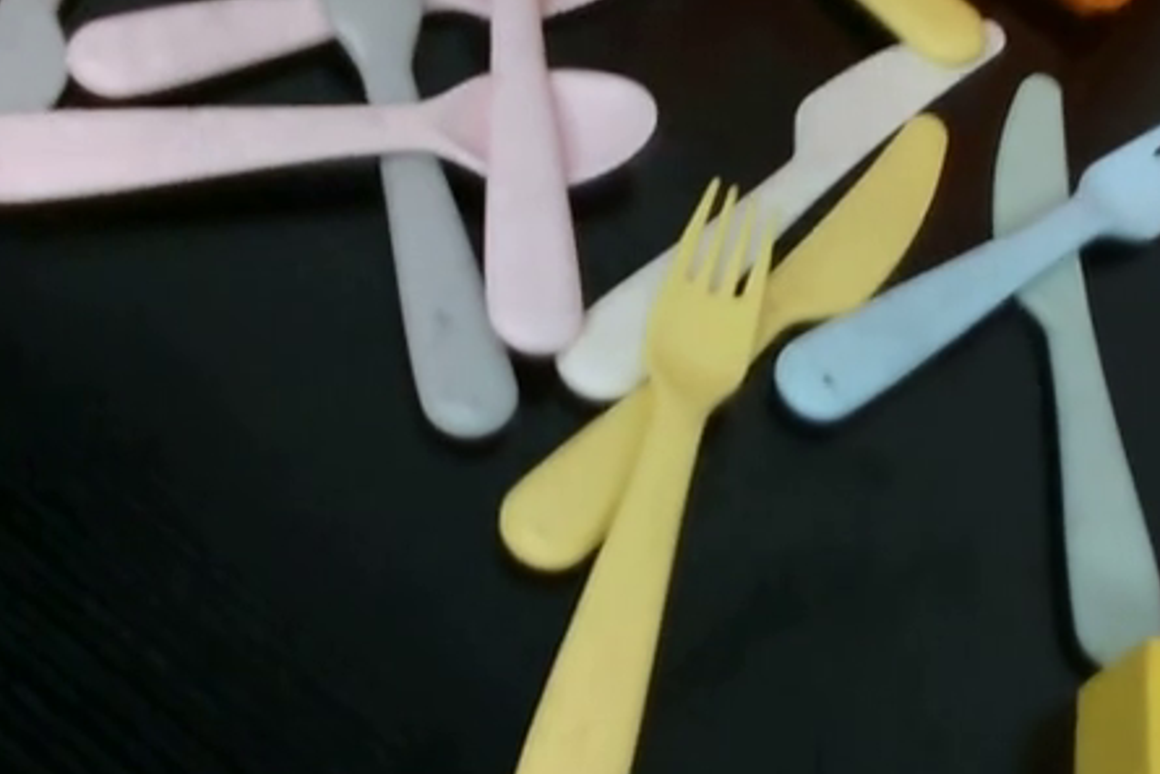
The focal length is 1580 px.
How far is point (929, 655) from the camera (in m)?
0.351
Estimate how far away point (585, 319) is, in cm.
36.4
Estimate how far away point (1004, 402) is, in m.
0.386
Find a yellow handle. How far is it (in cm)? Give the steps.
Location: (587, 725)
Edge pixels: (574, 616), (659, 640)
Size in pixels = √((659 − 574)² + (640 − 616)²) = 88 px
Physical size ≈ 1.9 cm
Distance from the camera = focal length × physical size ÷ size in pixels = 1580 × 1.9 ÷ 88 = 34.1 cm
